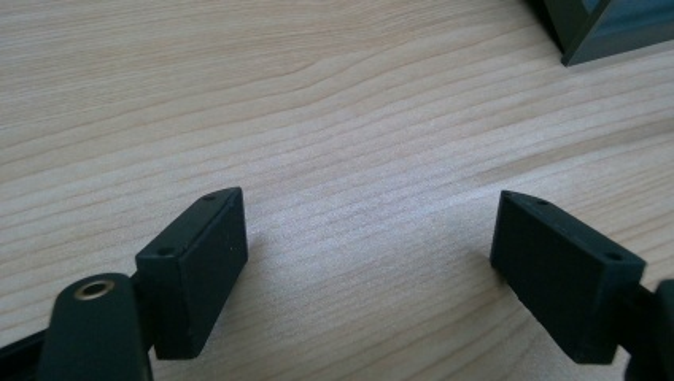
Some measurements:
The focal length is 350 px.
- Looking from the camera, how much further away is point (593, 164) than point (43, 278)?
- 2.0 cm.
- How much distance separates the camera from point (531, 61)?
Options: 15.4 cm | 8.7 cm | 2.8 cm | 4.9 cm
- 15.4 cm
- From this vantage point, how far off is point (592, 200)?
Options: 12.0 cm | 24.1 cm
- 12.0 cm
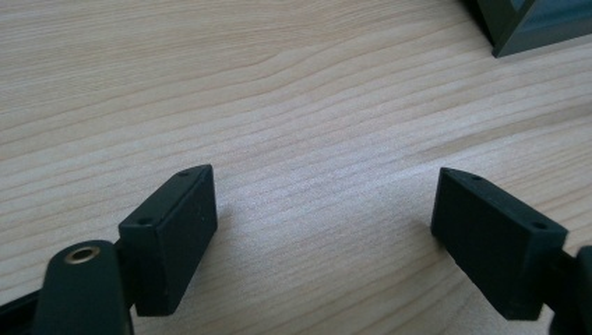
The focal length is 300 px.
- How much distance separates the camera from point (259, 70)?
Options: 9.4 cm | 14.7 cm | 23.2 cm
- 14.7 cm
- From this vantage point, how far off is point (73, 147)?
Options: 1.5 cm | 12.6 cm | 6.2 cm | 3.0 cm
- 12.6 cm
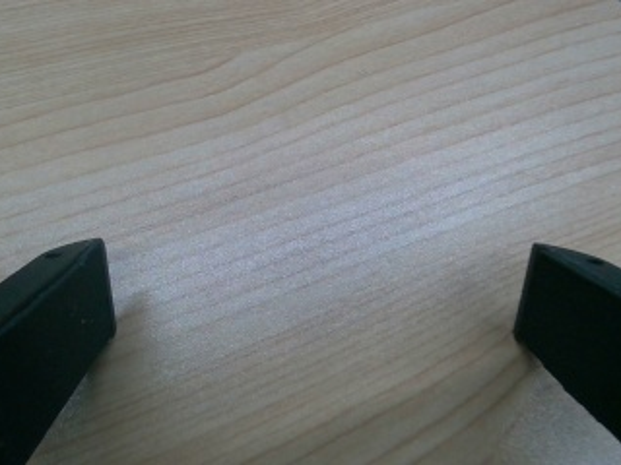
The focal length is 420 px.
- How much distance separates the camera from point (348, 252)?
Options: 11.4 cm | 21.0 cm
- 11.4 cm
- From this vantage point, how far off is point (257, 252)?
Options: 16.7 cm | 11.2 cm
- 11.2 cm
